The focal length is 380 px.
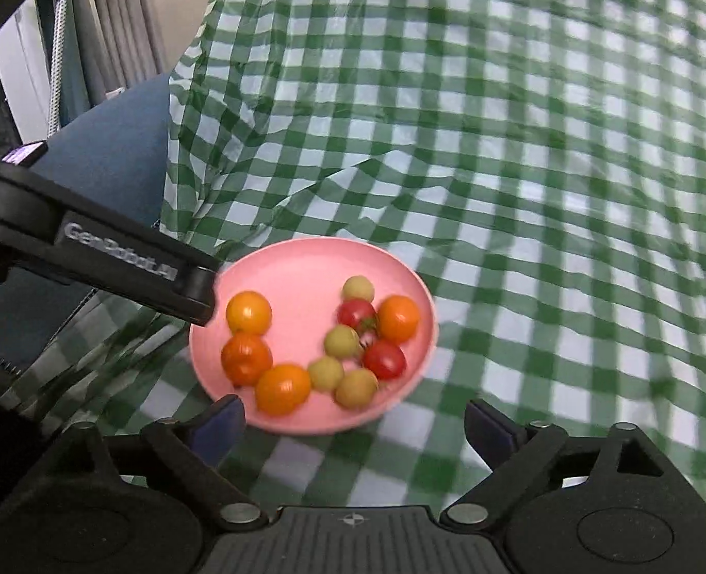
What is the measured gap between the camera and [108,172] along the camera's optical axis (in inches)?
12.59

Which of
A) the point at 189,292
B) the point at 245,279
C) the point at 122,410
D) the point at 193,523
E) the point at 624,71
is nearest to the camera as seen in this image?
the point at 193,523

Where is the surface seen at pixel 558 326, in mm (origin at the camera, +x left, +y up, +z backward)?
(-186, -33, -313)

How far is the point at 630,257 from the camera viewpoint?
14.56 inches

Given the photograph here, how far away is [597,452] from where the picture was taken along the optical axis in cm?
7.1

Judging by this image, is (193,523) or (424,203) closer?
(193,523)

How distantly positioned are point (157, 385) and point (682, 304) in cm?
54.1

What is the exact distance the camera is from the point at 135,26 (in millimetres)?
696

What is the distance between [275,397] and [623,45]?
0.655m

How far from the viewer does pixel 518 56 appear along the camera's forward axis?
0.443 m

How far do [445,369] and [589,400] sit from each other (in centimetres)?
12.5

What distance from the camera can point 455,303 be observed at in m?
0.341

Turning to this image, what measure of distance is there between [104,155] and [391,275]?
316 mm

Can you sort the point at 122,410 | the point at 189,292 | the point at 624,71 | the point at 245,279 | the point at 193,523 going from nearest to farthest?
1. the point at 193,523
2. the point at 189,292
3. the point at 122,410
4. the point at 245,279
5. the point at 624,71

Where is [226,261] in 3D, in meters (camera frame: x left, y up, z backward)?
(0.131, 0.027, -0.385)

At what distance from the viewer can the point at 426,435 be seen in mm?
252

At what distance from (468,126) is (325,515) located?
1.737 feet

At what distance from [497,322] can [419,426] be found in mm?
122

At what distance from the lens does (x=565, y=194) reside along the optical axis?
0.440 metres

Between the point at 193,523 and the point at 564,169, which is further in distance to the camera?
the point at 564,169

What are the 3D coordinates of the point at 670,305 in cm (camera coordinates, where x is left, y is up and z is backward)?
(-35.2, -1.3, -32.0)

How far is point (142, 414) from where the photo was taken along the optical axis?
10.37 inches

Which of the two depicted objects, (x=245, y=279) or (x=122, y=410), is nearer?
(x=122, y=410)
